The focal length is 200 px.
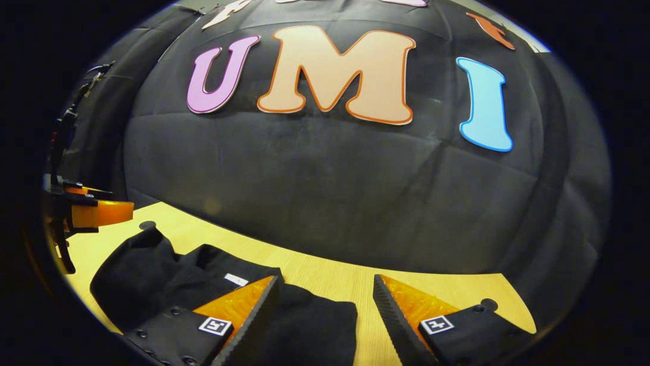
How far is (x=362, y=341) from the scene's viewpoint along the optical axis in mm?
170

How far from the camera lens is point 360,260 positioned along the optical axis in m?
0.43

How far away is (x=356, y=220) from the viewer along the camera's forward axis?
422mm

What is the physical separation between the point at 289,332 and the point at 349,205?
312 millimetres

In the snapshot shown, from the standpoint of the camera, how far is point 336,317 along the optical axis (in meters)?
0.21

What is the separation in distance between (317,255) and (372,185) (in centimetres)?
23.0

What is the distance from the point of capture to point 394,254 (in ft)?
1.35

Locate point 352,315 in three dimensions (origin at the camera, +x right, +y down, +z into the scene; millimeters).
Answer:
(42, 214, 221)

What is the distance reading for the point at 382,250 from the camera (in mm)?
417

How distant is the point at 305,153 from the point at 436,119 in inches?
12.06

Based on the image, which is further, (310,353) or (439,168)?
(439,168)

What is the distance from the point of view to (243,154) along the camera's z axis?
45.3 centimetres

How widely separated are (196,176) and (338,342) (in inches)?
22.41

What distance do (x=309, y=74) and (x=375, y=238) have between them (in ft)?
1.50

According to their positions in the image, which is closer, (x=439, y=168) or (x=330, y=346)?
(x=330, y=346)

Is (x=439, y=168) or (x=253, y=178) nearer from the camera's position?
(x=439, y=168)

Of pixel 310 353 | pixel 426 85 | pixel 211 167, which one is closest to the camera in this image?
pixel 310 353

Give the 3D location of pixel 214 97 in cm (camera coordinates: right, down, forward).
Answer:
(-31.0, -29.1, 44.6)

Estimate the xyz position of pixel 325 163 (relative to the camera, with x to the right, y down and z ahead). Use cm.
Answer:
(0.2, -4.9, 42.0)

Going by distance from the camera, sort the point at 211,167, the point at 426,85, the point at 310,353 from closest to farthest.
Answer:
1. the point at 310,353
2. the point at 426,85
3. the point at 211,167

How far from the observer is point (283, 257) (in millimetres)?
374

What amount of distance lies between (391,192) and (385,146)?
0.11 m

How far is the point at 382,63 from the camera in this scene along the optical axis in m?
0.36
